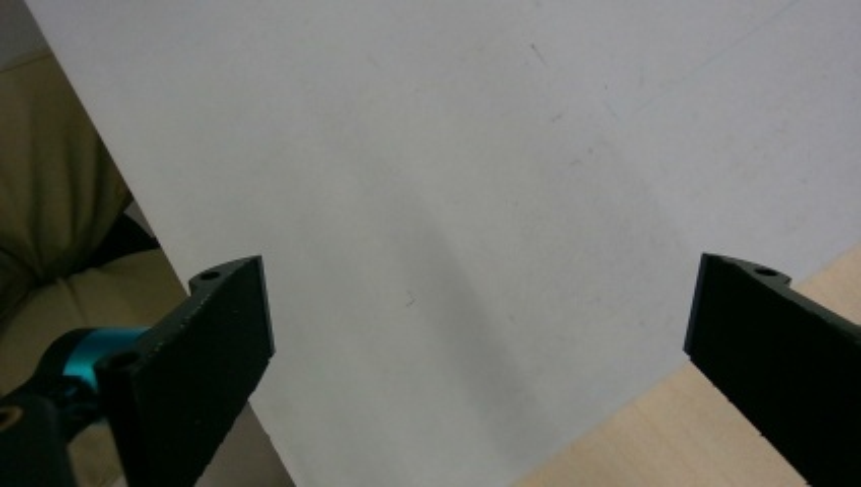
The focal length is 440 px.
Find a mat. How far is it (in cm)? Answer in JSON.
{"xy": [457, 203], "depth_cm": 24.1}
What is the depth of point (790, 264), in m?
0.229
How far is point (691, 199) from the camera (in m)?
0.236
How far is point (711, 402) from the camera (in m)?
0.237
